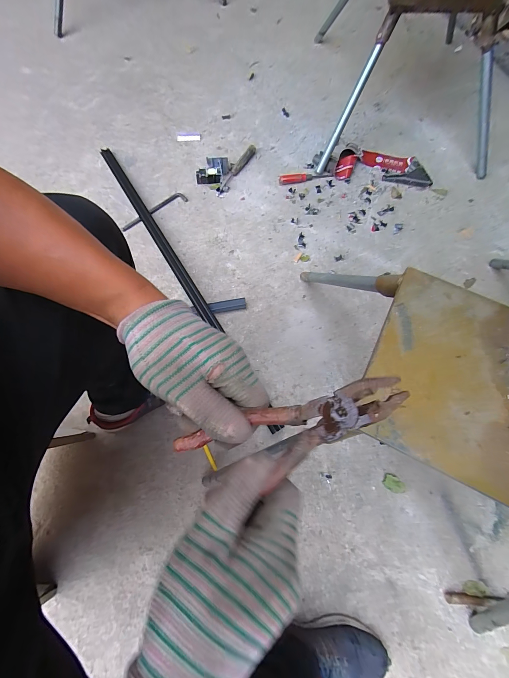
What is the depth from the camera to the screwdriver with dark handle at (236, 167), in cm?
91.7
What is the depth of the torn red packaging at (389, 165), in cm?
92.0
